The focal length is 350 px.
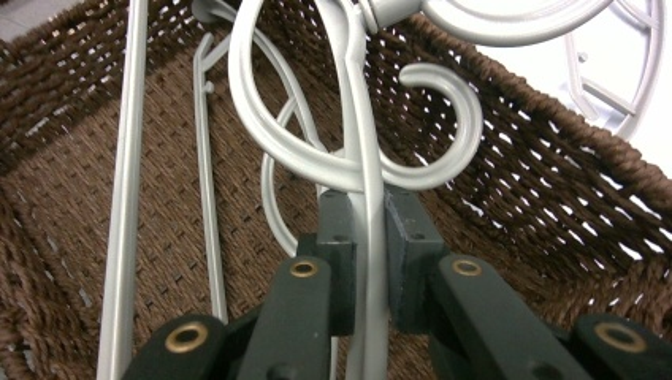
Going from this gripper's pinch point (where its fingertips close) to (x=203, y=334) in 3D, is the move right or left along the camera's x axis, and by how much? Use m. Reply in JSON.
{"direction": "left", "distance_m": 0.031}

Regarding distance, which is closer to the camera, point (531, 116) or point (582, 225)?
point (531, 116)

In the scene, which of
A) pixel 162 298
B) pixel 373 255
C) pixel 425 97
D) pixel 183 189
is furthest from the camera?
pixel 183 189

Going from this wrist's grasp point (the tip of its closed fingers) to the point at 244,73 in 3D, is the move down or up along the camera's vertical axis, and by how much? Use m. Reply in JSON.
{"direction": "up", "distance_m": 0.043}

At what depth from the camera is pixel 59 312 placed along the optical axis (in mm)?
211

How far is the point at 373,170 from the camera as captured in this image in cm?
9.1

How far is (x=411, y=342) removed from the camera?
0.712 ft

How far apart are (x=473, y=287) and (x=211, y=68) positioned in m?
0.30

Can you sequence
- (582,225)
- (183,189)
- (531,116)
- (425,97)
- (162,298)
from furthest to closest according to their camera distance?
1. (183,189)
2. (162,298)
3. (425,97)
4. (582,225)
5. (531,116)

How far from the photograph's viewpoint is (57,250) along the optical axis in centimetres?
24.6

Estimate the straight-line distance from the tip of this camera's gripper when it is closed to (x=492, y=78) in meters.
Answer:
0.10

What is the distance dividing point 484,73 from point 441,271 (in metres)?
0.12

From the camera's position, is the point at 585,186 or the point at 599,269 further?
the point at 599,269

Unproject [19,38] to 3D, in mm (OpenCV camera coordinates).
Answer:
(-219, -105, 237)

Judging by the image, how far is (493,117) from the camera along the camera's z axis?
0.17 meters

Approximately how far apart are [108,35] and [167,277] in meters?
0.20

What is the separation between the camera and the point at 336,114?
0.28 metres

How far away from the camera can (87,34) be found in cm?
26.4

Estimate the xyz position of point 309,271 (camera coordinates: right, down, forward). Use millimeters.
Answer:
(-5, 16, 66)

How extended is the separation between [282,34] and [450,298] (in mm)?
283

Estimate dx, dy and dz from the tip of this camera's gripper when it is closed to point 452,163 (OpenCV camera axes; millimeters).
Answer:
(42, -19, 40)

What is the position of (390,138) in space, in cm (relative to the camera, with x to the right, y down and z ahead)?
(4.2, -4.0, 26.4)

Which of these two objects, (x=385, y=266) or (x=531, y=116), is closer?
(x=385, y=266)

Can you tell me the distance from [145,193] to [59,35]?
0.13m

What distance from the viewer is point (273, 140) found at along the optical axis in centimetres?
9.8

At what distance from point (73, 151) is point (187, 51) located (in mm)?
128

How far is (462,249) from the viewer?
9.32 inches
